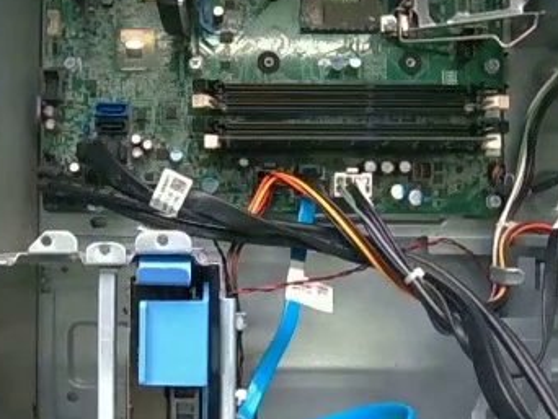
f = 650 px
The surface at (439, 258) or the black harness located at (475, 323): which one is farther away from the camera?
the surface at (439, 258)
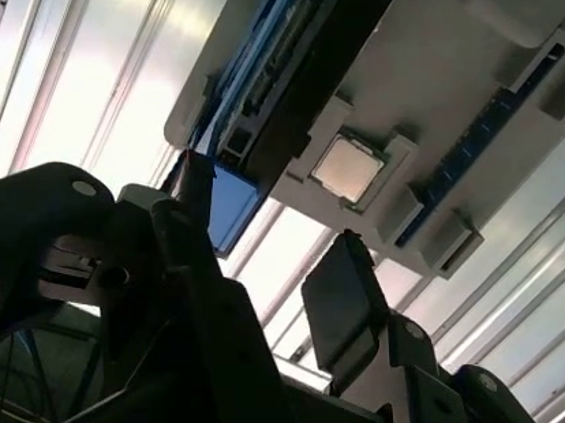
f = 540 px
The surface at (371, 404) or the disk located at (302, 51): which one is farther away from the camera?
the disk located at (302, 51)
